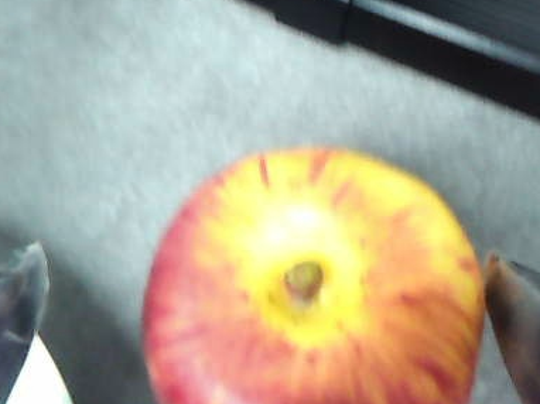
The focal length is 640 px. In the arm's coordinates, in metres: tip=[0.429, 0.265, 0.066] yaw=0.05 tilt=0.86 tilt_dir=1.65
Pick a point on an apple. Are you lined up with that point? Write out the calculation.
Apple: at (314, 310)
Where the gripper would land if it went straight down: (268, 269)
Gap right in the picture ≈ 0.008 m
Gap up in the picture ≈ -0.012 m
Picture right, in the arm's axes = (cos(yaw), sin(yaw)) = (cos(0.05), sin(0.05)) = (0.999, 0.050)
Picture up, in the arm's axes = (-sin(yaw), cos(yaw)) = (-0.050, 0.999)
Move = gap right · picture right + gap up · picture up = 0.008 · (0.999, 0.050) + (-0.012) · (-0.050, 0.999) = (0.009, -0.012) m
New position = tip + move = (0.429, 0.265) + (0.009, -0.012) = (0.438, 0.253) m
Distance to move = √(0.009² + (-0.012)²) = 0.015 m
Lined up (within 0.02 m)? 0.015 < 0.02, so yes
